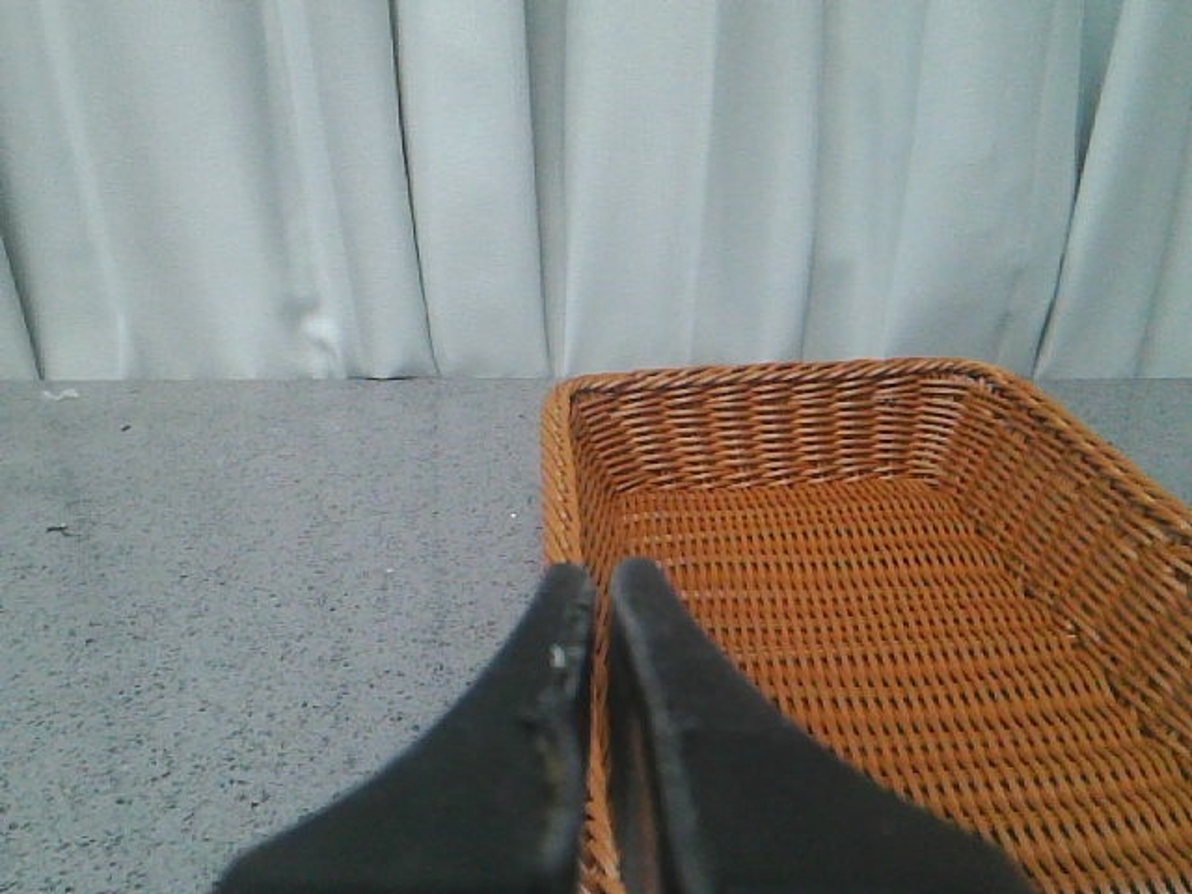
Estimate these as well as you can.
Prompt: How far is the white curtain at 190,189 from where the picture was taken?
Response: 23.6 inches

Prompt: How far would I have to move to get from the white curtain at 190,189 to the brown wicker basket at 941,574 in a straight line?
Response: 19.9 inches

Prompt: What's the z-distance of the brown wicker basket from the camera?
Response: 15.9 inches

